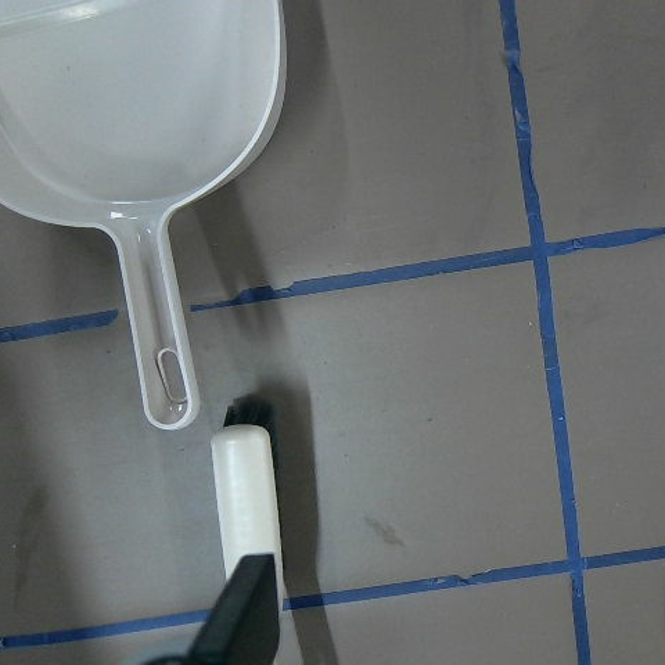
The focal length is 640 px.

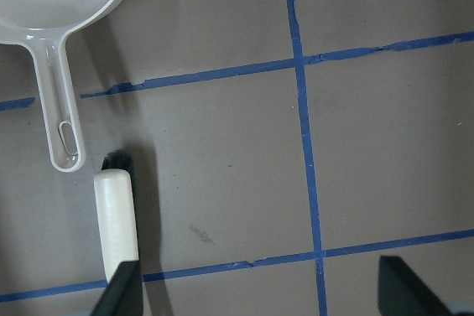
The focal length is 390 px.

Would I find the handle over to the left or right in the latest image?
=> Left
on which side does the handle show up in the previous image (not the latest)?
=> Left
